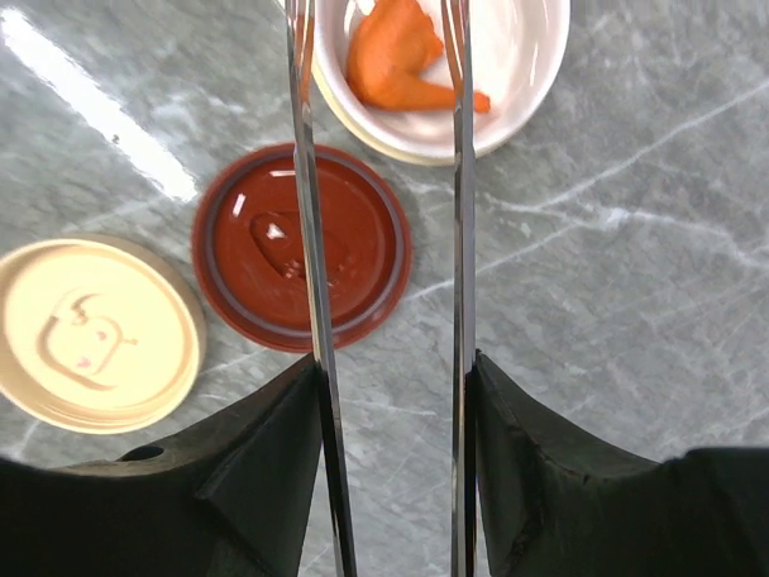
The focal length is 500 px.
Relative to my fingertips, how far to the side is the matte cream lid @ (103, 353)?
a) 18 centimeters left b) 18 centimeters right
a)
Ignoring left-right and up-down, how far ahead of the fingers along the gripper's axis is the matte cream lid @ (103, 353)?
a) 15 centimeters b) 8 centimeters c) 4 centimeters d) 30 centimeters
b)
